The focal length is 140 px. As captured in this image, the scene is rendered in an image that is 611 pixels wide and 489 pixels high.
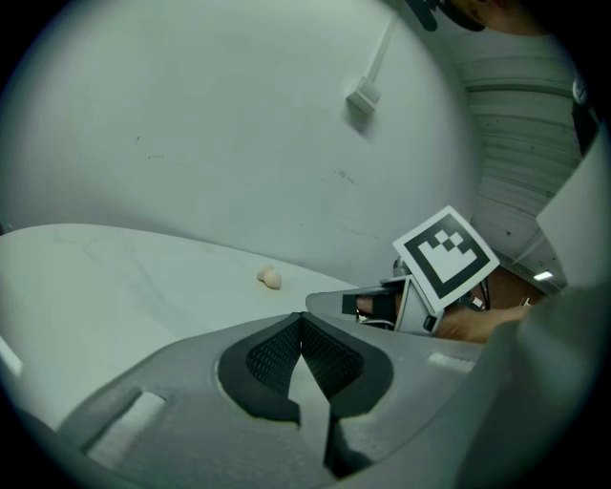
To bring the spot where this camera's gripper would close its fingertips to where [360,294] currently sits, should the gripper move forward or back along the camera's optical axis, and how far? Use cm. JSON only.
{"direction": "forward", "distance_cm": 2.1}

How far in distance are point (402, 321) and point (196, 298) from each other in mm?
270

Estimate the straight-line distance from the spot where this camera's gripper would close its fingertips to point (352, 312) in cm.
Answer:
4.9

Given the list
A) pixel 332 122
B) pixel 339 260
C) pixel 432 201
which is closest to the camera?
pixel 332 122

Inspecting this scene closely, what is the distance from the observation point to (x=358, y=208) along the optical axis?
19.11 inches

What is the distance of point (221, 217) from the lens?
1.139 feet

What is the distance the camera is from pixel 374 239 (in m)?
0.58

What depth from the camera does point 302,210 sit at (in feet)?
1.37

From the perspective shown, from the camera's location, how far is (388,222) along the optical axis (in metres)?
0.57

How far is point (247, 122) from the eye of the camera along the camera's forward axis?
27.7 cm

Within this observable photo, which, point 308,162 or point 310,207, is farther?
point 310,207

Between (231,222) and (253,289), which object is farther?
(231,222)

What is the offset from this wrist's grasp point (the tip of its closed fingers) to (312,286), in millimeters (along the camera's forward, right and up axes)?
(273, 14, -64)

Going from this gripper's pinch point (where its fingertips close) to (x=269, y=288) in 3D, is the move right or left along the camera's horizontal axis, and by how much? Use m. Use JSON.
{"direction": "left", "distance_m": 0.084}

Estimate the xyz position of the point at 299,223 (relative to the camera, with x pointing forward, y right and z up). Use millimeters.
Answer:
(430, -17, 61)

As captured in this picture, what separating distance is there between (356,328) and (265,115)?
0.44 meters

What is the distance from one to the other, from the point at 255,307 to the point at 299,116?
459 mm

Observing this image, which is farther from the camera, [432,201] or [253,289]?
[432,201]

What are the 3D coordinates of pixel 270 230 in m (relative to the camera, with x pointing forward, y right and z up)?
(0.410, -0.099, 0.037)

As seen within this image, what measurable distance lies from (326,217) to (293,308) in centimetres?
29.3

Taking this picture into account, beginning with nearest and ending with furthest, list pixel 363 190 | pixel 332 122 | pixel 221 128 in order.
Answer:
1. pixel 221 128
2. pixel 332 122
3. pixel 363 190

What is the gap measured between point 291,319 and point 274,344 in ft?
0.08

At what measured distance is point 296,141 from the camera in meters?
0.33

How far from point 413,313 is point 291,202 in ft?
1.23

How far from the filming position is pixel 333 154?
0.38 metres

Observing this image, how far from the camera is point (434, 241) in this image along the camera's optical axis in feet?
0.30

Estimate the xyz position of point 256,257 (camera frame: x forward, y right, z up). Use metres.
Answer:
(0.390, -0.135, -0.040)
